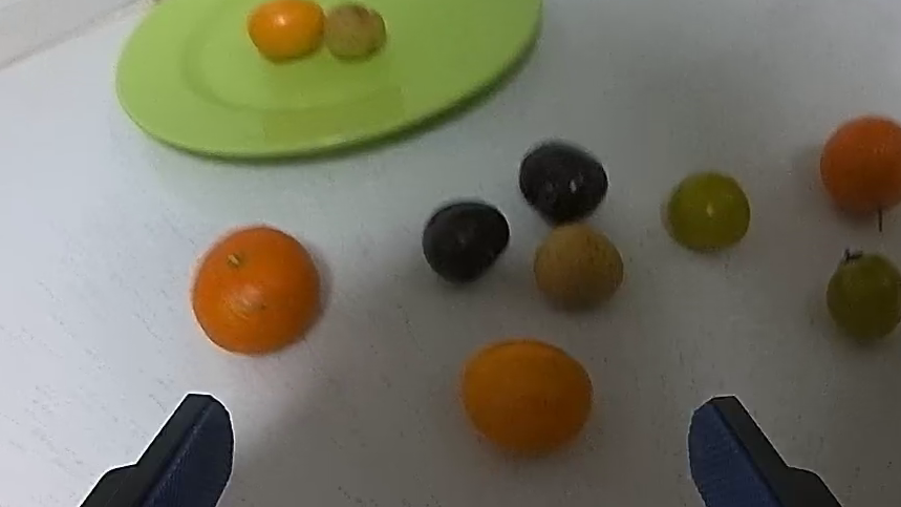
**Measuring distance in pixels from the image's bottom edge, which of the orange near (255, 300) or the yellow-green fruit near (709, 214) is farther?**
The yellow-green fruit.

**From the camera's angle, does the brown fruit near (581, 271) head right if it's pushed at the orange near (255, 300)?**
No.

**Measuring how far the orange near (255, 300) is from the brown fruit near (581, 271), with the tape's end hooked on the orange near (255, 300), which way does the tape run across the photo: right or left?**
Right.

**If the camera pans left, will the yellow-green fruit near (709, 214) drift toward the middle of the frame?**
No.

